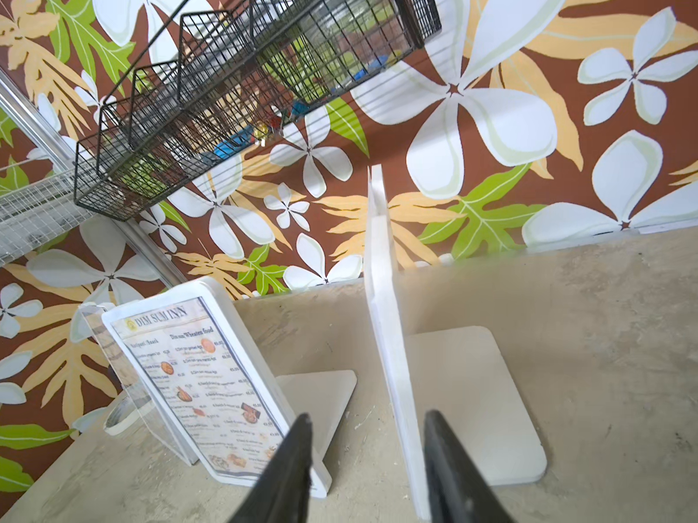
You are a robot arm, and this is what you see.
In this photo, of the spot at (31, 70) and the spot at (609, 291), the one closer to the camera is the spot at (609, 291).
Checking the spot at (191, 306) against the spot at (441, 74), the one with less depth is the spot at (191, 306).
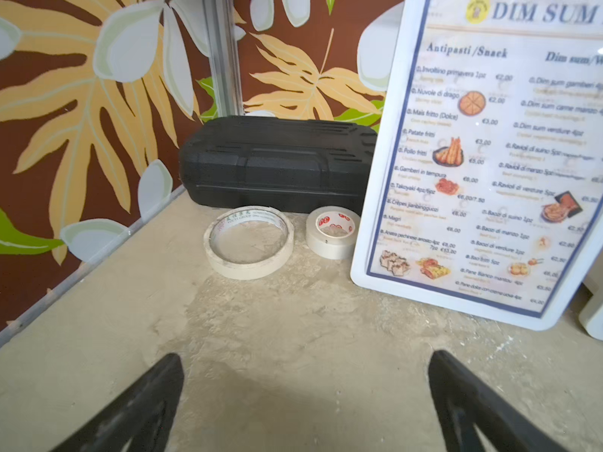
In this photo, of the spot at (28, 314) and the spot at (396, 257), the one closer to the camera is the spot at (396, 257).
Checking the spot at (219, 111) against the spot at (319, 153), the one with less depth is the spot at (319, 153).
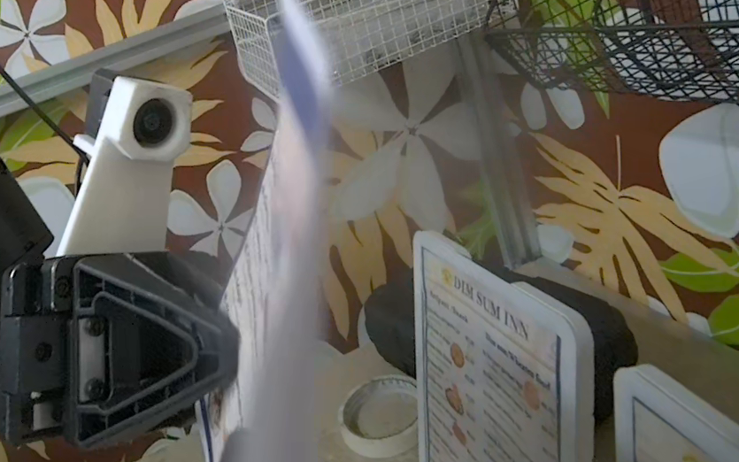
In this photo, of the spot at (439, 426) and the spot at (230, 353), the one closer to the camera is the spot at (230, 353).
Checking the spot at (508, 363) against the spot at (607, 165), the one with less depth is the spot at (508, 363).
